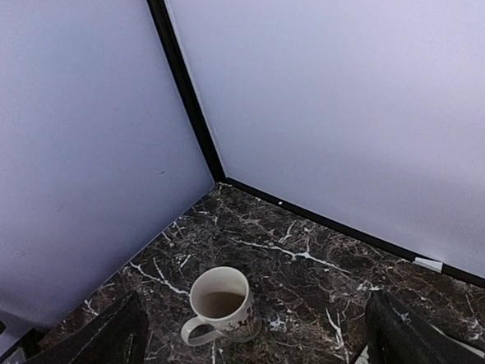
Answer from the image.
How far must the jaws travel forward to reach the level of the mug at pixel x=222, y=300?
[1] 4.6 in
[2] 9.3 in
2
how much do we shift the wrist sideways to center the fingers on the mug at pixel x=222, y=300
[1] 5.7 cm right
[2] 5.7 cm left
2
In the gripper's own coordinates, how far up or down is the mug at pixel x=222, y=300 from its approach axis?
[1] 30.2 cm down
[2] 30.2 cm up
1
